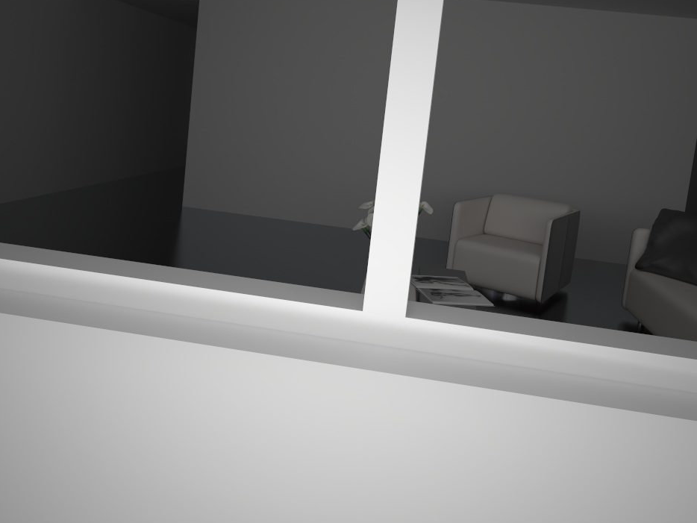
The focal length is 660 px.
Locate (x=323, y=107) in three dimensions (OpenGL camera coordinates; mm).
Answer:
(-265, 1613, -6786)

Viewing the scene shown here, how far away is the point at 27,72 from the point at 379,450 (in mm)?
6159

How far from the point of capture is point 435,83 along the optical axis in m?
6.57

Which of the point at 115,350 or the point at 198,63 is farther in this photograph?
the point at 198,63

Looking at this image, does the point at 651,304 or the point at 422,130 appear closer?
the point at 422,130

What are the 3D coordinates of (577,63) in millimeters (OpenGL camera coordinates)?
(2296, 1972, -6342)

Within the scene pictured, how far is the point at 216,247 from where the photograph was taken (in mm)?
5569

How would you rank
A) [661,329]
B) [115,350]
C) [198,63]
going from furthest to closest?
[198,63] > [661,329] > [115,350]

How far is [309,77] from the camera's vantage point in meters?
6.74

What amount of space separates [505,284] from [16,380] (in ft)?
12.1

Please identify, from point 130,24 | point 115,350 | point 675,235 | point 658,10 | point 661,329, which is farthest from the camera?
point 130,24

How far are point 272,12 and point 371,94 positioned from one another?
135 cm

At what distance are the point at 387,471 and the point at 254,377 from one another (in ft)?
1.28

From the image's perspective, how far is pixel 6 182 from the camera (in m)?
6.38

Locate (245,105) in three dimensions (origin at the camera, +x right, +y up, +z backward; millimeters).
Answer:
(-1108, 1661, -6893)

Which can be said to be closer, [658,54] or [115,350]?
[115,350]

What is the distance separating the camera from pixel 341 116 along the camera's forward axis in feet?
22.2

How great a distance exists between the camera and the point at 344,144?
684 centimetres

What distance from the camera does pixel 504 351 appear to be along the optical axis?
1228 mm

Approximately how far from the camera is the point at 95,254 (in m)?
4.96

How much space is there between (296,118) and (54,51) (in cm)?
263

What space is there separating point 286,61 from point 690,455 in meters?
5.94

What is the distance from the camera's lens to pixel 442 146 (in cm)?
671
